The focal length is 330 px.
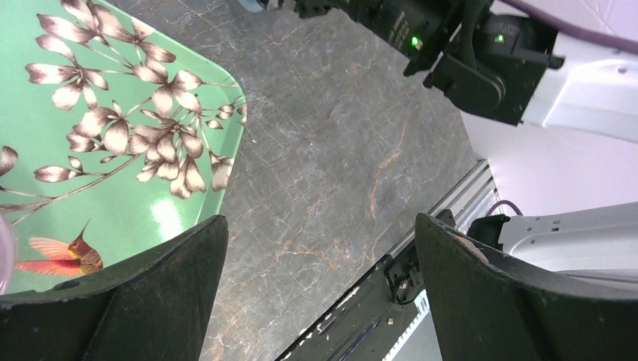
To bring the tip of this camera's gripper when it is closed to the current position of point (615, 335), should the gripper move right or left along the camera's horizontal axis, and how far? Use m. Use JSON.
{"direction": "right", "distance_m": 0.047}

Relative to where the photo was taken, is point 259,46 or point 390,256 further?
point 390,256

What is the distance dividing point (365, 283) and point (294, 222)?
144 millimetres

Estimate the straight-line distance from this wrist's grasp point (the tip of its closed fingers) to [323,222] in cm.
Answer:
26.8

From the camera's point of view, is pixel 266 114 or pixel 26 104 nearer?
pixel 26 104

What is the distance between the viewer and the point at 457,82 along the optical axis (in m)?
0.25

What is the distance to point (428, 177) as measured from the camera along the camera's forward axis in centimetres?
57.1

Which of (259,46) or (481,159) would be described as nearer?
(259,46)

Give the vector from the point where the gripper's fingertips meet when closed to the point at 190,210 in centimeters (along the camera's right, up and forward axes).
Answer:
(-12.6, -0.9, 16.1)

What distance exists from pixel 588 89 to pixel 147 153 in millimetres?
353

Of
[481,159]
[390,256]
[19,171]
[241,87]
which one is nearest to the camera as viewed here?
[19,171]

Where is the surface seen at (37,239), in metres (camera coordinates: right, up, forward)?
(-0.213, -0.043, 0.239)

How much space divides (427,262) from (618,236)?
0.30m

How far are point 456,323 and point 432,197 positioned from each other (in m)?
0.49

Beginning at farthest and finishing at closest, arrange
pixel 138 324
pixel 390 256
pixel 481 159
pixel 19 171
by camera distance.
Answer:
pixel 481 159 > pixel 390 256 > pixel 19 171 > pixel 138 324

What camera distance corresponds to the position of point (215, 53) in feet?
1.14

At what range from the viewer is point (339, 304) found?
41.8 cm

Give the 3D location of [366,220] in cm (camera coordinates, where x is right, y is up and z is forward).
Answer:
(6.1, -5.6, 46.4)

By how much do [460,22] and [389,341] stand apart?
41.1cm

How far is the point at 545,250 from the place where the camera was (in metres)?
0.36

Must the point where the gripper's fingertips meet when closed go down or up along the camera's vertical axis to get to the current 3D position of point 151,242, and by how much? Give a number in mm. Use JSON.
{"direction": "down", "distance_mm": 35}

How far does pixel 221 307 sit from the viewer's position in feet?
1.06

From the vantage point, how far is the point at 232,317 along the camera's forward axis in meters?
0.33

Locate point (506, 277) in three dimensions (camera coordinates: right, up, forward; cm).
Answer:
(4.4, -2.3, 7.8)

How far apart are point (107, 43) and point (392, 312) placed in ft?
1.53

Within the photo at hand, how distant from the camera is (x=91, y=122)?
0.877ft

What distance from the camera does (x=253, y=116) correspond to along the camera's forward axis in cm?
36.8
